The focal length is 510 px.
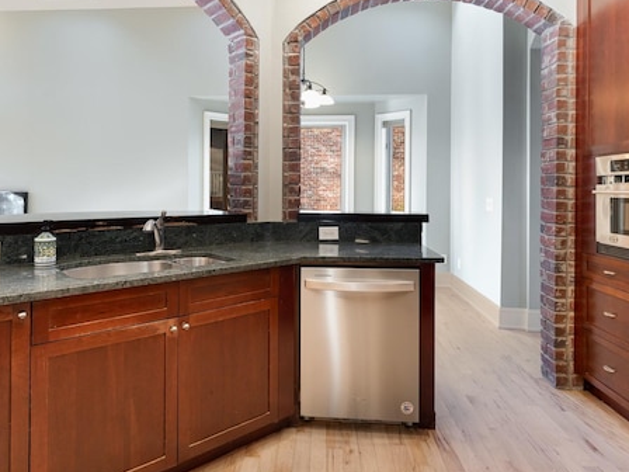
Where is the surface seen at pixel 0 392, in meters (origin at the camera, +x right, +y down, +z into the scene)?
(-1.00, 0.50, 1.59)

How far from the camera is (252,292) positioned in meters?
2.37

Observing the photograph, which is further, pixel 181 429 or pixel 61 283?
pixel 181 429

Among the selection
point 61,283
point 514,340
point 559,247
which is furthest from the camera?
point 514,340

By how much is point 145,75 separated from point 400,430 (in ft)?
14.6

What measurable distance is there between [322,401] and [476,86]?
12.2 feet

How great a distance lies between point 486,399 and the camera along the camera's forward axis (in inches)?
121

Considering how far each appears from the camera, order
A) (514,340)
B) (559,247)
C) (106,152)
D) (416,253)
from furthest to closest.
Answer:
(106,152) > (514,340) > (559,247) > (416,253)

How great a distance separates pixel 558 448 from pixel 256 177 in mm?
2148

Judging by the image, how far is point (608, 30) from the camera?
2817 mm

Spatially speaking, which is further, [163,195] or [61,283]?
[163,195]

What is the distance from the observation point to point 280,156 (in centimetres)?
322

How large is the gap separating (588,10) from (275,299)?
2483 millimetres

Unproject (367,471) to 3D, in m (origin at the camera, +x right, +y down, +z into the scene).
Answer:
(0.23, 1.03, 2.28)

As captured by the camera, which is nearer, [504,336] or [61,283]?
[61,283]

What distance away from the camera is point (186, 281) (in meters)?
2.07

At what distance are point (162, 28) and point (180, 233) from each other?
138 inches

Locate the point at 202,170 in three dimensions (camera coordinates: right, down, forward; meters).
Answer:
(-1.27, -0.74, 5.70)

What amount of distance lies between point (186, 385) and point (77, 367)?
1.57ft

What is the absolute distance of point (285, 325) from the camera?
8.33 feet

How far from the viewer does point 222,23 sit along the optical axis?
9.98ft

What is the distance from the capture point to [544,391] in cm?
321

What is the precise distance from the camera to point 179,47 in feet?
17.6
